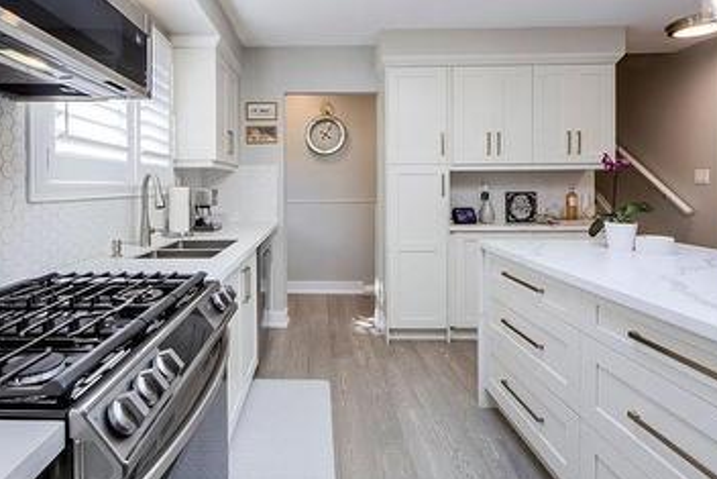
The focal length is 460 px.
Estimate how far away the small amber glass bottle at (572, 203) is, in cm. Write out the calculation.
Endpoints: (573, 186), (570, 220)
Physical size ≈ 29.3 cm
Apparent size = √((573 − 570)² + (220 − 186)²) = 34 px
Depth = focal length × physical size / apparent size = 460 × 29.3 / 34 = 396.4 cm
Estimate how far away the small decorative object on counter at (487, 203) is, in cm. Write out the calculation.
Endpoints: (483, 186), (488, 224)
Physical size ≈ 33.1 cm
Apparent size = √((488 − 483)² + (224 − 186)²) = 38 px
Depth = focal length × physical size / apparent size = 460 × 33.1 / 38 = 400.7 cm
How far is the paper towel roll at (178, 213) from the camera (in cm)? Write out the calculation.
Endpoints: (179, 186), (179, 235)
Physical size ≈ 30.2 cm
Apparent size = 235 − 186 = 49 px
Depth = focal length × physical size / apparent size = 460 × 30.2 / 49 = 283.5 cm
